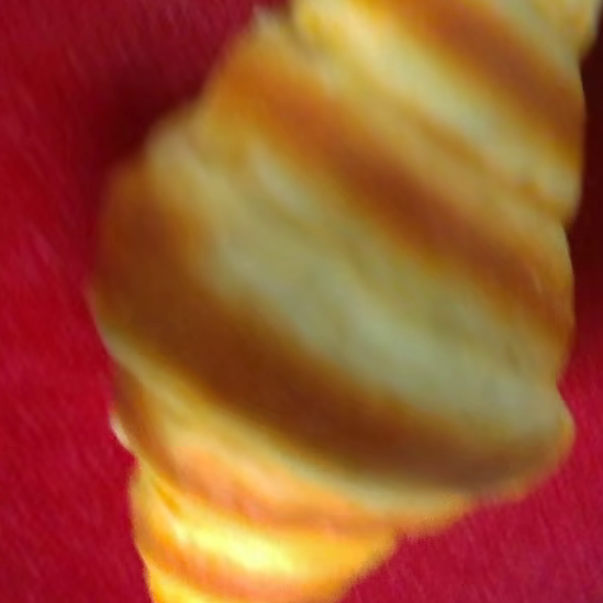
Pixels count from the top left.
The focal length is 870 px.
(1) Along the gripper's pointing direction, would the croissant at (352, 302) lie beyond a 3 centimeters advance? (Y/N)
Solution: N
